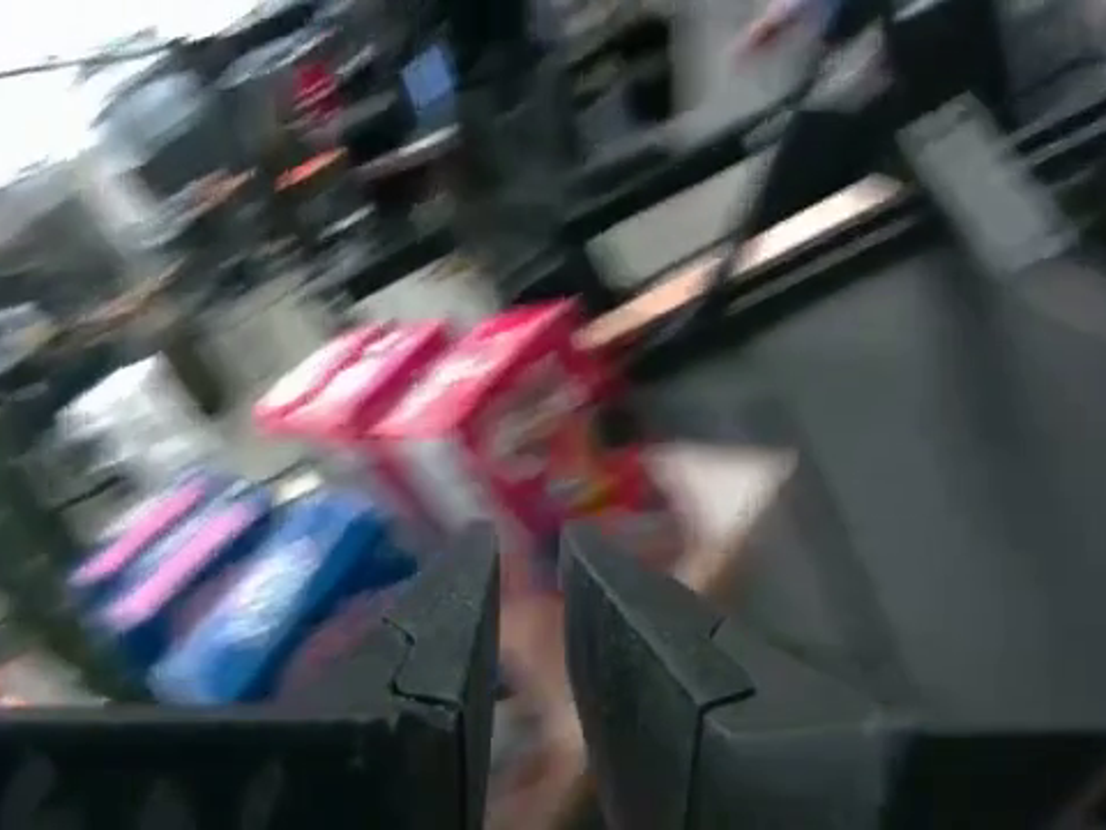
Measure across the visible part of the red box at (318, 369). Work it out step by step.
True span ~ 6.7 cm
Edge pixels: (263, 430), (355, 330)
Span in the image = sqrt((355 - 263)**2 + (430 - 330)**2) = 136 px
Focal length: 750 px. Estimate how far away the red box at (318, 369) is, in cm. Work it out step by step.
Distance = focal length * true span / span in the image = 750 * 6.7 / 136 = 36.9 cm
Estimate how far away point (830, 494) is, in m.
0.486
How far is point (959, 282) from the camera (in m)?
0.586
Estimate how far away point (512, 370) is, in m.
0.259
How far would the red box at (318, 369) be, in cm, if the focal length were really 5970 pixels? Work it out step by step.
Distance = focal length * true span / span in the image = 5970 * 6.7 / 136 = 294.1 cm
